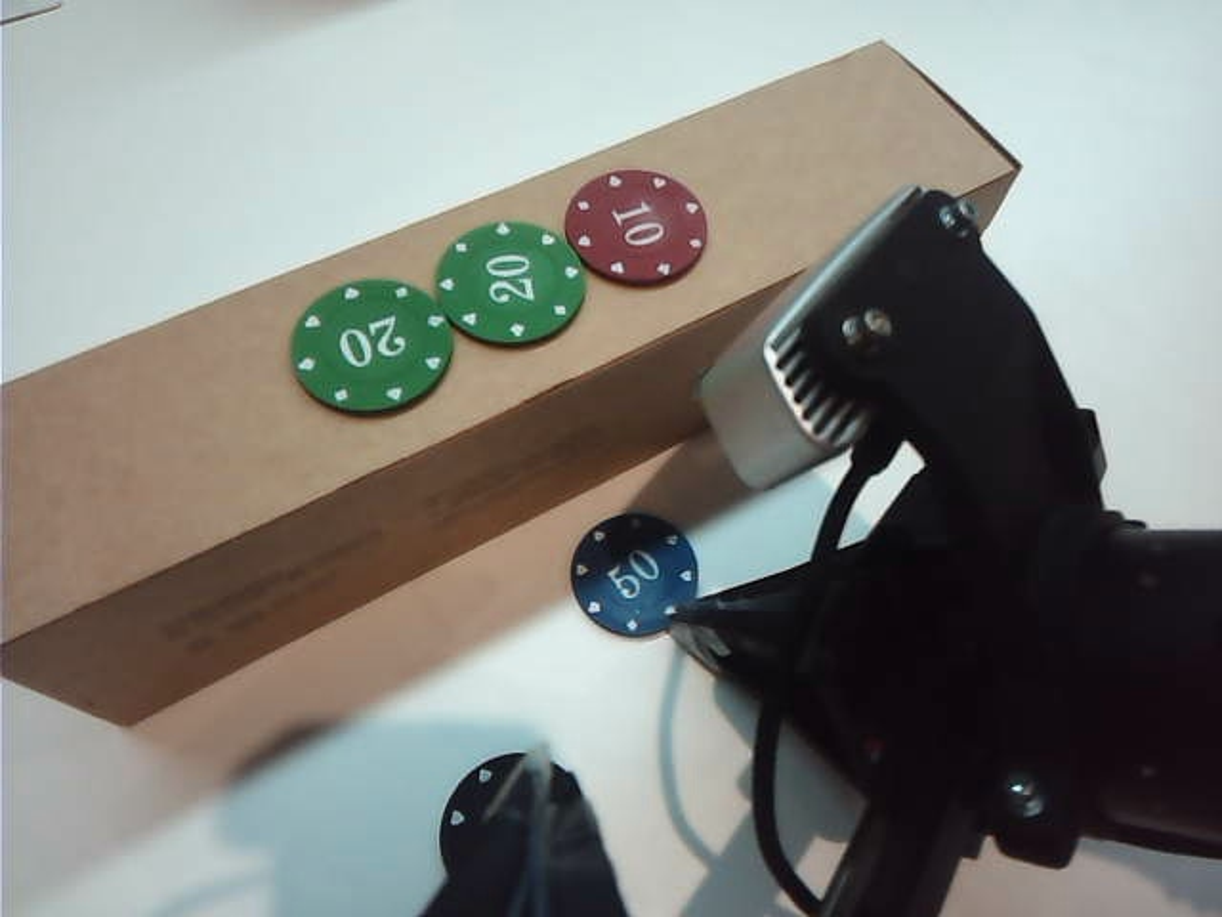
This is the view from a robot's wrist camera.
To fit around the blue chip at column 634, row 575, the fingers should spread 39 mm.
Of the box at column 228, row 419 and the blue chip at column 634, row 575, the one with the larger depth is the blue chip.
